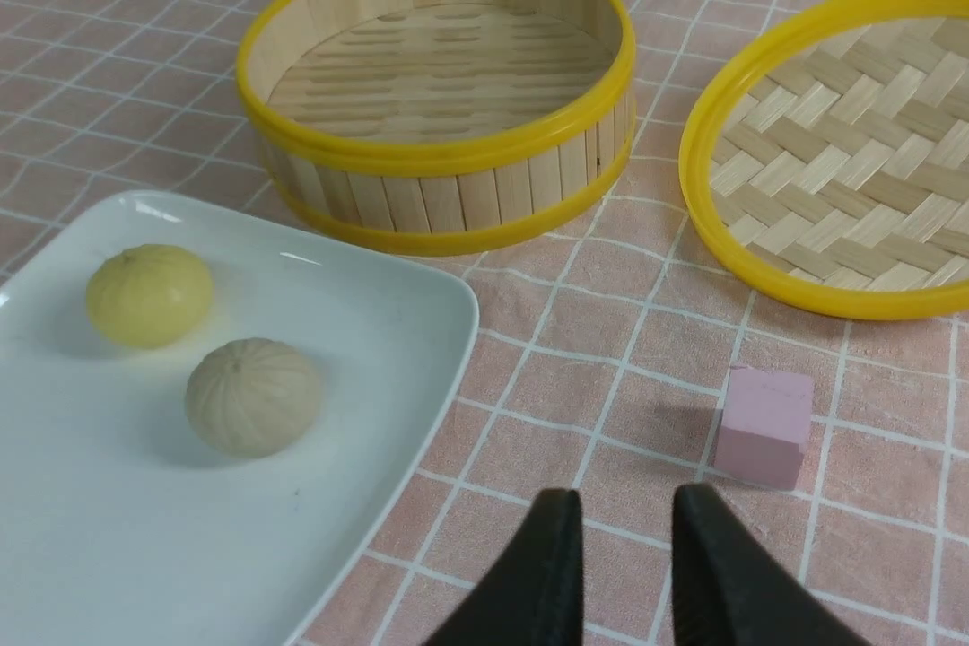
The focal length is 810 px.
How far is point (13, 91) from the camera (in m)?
0.55
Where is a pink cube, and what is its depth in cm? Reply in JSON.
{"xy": [763, 433], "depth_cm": 31.7}
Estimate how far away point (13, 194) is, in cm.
48.0
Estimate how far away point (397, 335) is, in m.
0.40
